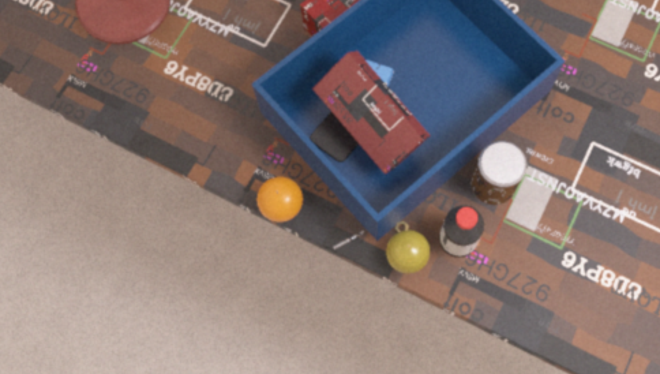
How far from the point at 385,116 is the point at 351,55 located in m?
0.11

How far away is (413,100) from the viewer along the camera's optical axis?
4.568ft

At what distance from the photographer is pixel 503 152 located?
124.3cm

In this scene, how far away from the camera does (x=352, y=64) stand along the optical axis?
50.24 inches

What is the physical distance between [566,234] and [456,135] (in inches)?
9.58

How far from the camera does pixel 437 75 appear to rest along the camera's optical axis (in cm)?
140.4

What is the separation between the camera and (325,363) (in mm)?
2005

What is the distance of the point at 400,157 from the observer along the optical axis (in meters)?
1.28

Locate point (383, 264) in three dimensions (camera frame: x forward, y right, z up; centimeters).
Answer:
(131.3, 8.7, -12.4)

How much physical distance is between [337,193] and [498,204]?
0.865 feet

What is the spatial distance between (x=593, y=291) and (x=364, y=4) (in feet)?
1.94

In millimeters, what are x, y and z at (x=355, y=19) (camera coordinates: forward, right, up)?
(1348, 42, 279)

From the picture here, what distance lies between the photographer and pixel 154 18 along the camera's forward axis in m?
1.45

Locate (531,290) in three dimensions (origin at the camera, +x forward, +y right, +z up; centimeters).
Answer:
(128.8, 32.0, -16.4)

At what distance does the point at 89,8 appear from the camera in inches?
57.49

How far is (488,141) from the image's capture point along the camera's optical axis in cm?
134.0
